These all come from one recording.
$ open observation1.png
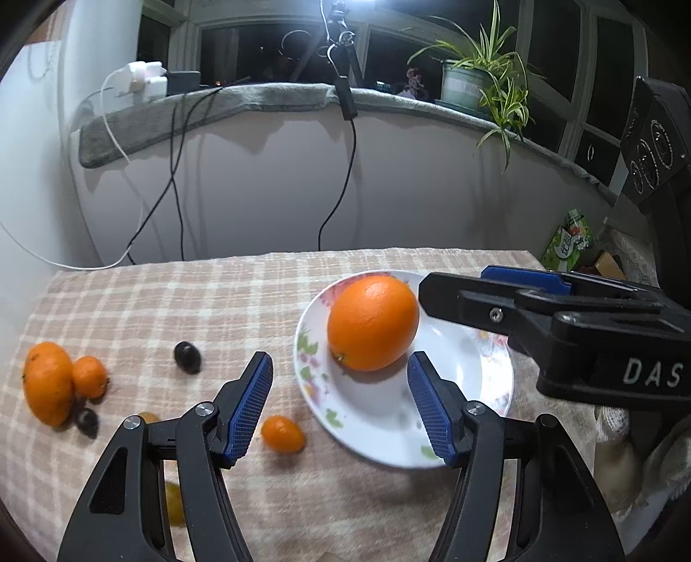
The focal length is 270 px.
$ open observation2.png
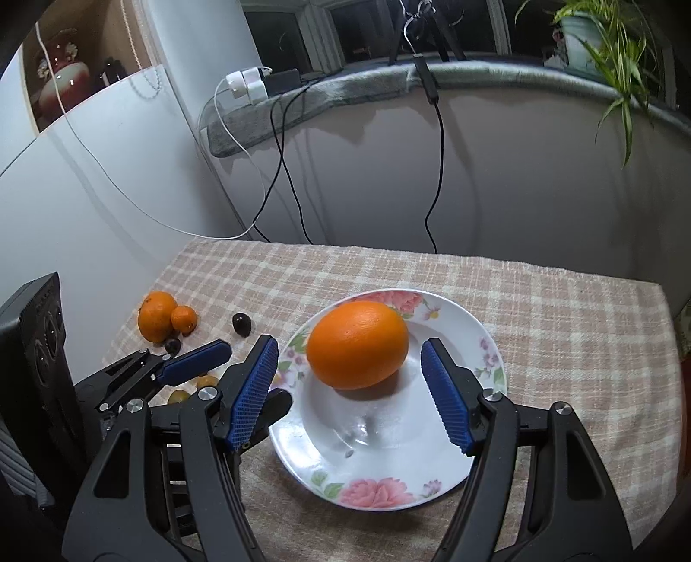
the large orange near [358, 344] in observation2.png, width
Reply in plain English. In reality, the large orange near [358, 344] in observation2.png is 7.6 centimeters wide.
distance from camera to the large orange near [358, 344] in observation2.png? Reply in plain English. From the lens, the large orange near [358, 344] in observation2.png is about 16.8 centimeters away.
